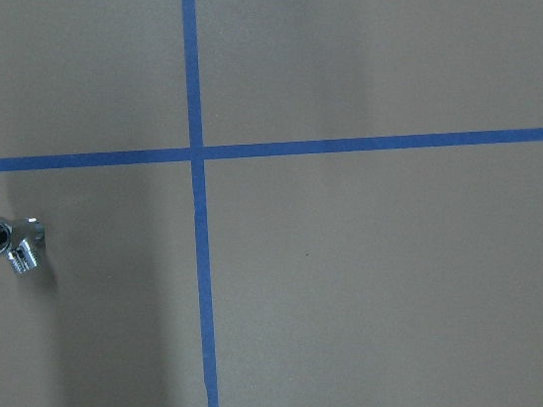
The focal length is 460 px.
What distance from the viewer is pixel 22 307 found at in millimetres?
347

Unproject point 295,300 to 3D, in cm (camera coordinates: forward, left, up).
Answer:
(36.2, -1.9, -7.7)

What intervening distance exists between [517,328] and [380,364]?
0.116 metres

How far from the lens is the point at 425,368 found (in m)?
0.371

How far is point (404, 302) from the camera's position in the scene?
369 mm

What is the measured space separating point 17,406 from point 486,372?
1.234 feet

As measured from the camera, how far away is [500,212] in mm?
373

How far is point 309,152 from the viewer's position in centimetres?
36.0

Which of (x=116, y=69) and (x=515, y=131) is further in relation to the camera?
(x=515, y=131)

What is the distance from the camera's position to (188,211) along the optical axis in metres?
0.355

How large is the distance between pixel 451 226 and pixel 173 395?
0.259 metres

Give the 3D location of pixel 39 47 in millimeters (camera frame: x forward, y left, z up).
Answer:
(344, 177, 119)

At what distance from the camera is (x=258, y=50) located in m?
0.356

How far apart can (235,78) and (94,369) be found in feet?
0.830

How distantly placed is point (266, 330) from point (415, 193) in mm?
161

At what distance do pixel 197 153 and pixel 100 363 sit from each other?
18.2 cm

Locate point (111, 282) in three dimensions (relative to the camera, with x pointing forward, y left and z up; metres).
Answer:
(0.351, 0.125, -0.062)

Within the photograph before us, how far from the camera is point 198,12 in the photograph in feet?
1.155

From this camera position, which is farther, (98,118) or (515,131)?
(515,131)

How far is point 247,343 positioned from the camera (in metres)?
0.360
